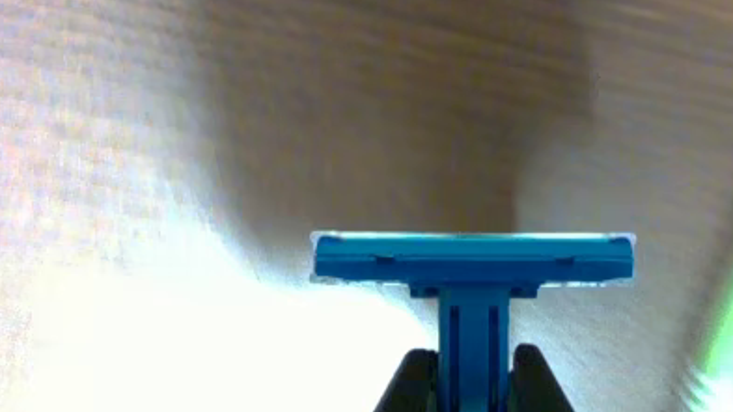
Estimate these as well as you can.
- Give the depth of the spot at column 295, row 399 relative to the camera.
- 13.0 centimeters.
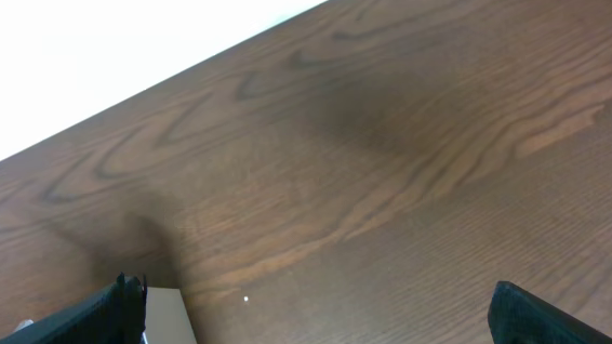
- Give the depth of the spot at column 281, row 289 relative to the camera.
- 41.0 centimeters.
